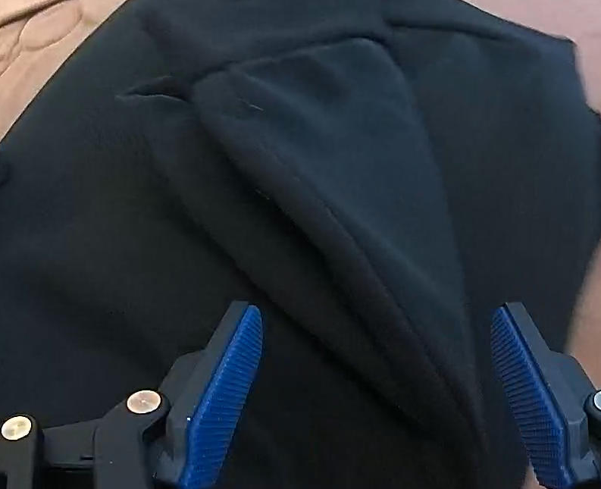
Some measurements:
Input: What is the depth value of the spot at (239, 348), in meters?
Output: 0.102
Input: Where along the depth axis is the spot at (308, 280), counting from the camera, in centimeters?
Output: 16.6
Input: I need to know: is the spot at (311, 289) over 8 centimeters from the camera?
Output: Yes
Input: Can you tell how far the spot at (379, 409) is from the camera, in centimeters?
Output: 16.1
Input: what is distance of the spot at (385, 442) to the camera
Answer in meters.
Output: 0.159
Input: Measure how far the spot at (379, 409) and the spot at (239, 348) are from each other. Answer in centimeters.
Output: 8.0
